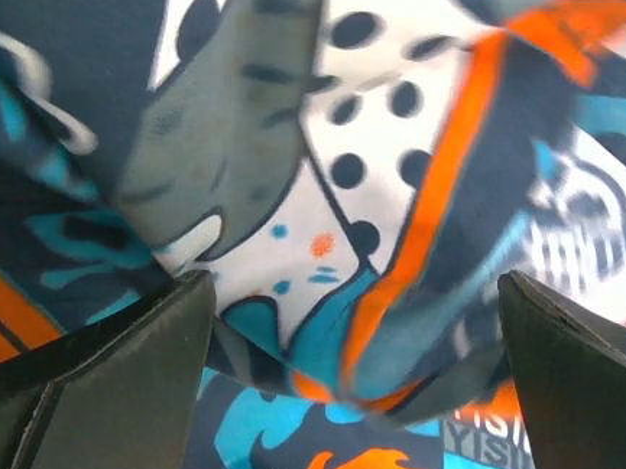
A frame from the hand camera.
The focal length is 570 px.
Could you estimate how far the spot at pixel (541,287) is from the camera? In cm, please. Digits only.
12.0
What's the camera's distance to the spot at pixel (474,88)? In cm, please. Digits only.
15.0
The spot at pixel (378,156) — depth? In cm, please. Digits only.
14.6
